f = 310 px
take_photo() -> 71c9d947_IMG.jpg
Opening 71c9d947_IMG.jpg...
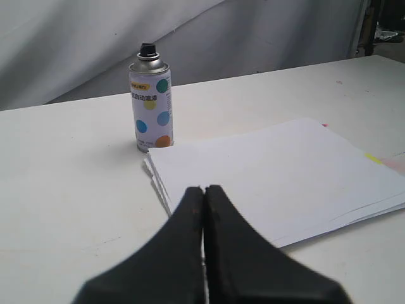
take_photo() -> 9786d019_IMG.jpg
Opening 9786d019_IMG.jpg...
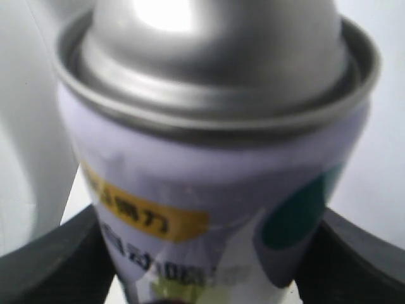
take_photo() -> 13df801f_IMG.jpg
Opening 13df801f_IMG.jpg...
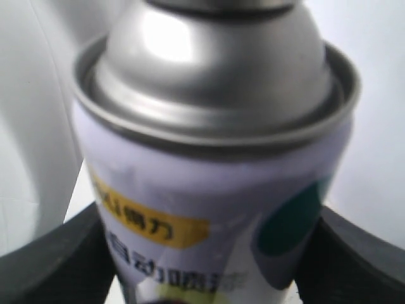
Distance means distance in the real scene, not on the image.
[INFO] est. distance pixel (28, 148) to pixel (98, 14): 34.2 centimeters
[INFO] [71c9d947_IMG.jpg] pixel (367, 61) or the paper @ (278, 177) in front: the paper @ (278, 177)
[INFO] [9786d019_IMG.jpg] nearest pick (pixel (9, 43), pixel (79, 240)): pixel (79, 240)
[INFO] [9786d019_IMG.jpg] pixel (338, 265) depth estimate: 7.9 centimeters
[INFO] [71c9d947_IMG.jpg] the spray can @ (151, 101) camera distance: 44.5 centimeters
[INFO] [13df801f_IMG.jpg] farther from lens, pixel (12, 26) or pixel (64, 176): pixel (64, 176)
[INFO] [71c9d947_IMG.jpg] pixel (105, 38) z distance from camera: 84.5 centimeters
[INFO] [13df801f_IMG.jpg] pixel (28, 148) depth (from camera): 71.6 centimeters
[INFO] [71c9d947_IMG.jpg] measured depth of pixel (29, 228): 35.5 centimeters
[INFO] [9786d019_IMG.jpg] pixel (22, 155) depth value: 72.3 centimeters
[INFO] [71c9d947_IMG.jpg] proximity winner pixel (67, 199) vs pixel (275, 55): pixel (67, 199)
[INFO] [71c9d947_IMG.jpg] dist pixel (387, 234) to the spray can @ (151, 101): 33.3 centimeters
